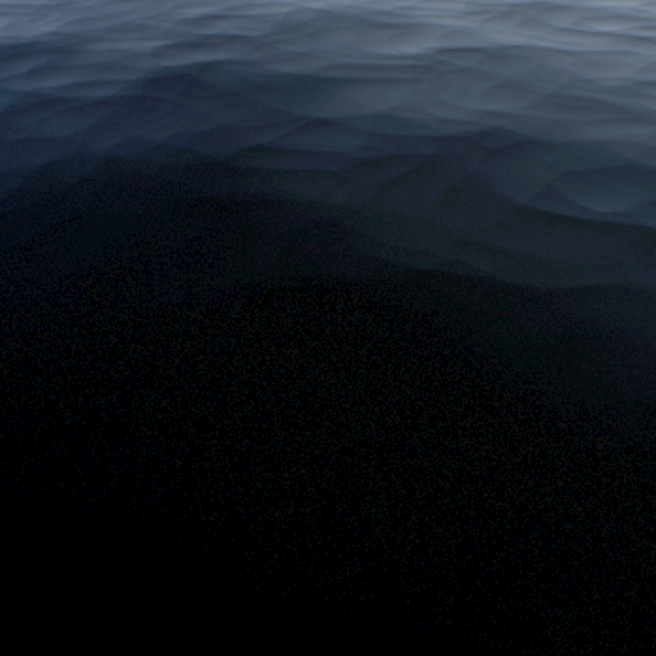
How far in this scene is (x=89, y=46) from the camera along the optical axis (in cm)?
2550

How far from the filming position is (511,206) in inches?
711

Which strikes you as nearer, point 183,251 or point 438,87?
point 183,251

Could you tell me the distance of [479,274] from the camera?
1530cm

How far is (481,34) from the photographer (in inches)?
1213

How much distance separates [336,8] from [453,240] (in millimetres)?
22771

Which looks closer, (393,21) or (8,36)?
(8,36)

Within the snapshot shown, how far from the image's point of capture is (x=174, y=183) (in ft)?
56.1

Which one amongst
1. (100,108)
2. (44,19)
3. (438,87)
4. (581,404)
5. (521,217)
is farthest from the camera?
(44,19)

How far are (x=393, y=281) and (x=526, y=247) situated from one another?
4.10 m

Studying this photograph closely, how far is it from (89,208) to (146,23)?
58.4 ft

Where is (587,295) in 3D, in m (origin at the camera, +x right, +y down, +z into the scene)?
(5.87, -0.82, 15.18)

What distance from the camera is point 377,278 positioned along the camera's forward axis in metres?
14.7

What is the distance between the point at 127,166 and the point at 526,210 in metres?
11.7

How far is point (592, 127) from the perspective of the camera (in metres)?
23.0

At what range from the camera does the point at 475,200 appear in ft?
59.4

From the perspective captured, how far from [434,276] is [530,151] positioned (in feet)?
28.0

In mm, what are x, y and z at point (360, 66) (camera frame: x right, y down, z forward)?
(1276, -11283, 26073)

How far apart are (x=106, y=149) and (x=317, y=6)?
20171 millimetres

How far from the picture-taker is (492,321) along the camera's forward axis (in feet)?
45.9

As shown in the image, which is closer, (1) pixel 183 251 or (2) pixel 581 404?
(2) pixel 581 404

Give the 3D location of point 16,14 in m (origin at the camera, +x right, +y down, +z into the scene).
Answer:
(-16.09, -16.28, 28.40)

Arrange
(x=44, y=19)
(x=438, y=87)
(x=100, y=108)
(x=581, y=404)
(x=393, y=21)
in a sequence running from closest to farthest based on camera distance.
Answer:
(x=581, y=404)
(x=100, y=108)
(x=438, y=87)
(x=44, y=19)
(x=393, y=21)
